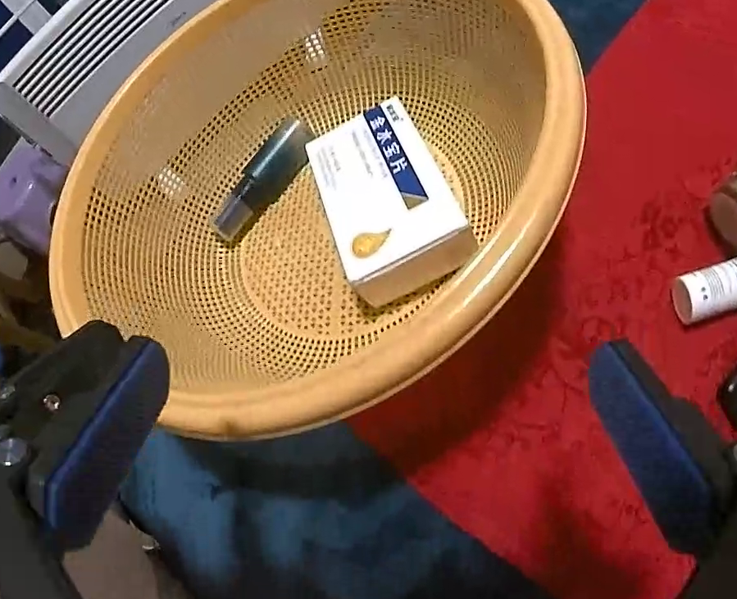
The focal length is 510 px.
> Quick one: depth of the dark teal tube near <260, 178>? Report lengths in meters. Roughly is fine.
around 0.31 m
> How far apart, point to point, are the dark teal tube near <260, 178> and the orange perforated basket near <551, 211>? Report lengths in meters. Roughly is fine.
around 0.21 m
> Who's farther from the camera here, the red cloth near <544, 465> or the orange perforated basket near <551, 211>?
the red cloth
